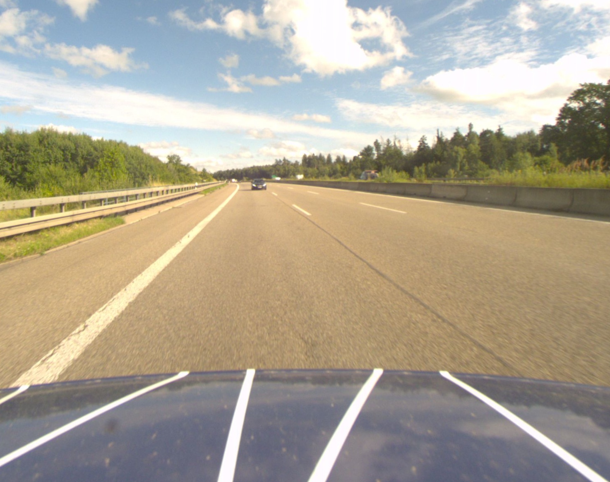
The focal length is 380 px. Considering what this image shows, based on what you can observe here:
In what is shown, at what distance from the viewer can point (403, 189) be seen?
27.7m

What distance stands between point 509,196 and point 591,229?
6.39 meters

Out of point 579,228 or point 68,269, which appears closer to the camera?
point 68,269

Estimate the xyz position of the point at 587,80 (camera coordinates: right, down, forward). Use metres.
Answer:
(55.93, -32.69, 80.79)

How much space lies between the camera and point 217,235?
35.6 ft

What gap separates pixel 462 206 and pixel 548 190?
144 inches

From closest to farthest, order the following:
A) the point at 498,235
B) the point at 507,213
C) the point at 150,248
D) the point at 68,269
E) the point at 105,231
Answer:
the point at 68,269 < the point at 150,248 < the point at 498,235 < the point at 105,231 < the point at 507,213

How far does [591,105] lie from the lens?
82988mm

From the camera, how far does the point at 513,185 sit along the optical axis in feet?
56.9

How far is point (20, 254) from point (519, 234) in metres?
11.6

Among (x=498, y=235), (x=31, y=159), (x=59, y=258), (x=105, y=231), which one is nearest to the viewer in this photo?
(x=59, y=258)

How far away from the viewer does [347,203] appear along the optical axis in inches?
843

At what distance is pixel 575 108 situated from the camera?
83.9 meters

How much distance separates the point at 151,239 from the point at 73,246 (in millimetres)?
2027

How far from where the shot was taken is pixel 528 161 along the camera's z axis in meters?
53.9

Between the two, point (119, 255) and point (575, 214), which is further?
point (575, 214)

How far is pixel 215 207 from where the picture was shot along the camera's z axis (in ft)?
68.7

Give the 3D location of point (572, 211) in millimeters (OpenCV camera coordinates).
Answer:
(8601, -1102, 13834)

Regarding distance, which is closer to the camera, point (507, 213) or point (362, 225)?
point (362, 225)

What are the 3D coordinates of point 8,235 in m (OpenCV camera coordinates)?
(-6.40, -0.07, 7.34)

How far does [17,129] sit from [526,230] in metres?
86.5

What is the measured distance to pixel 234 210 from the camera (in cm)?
1892

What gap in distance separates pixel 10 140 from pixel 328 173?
60.5 m
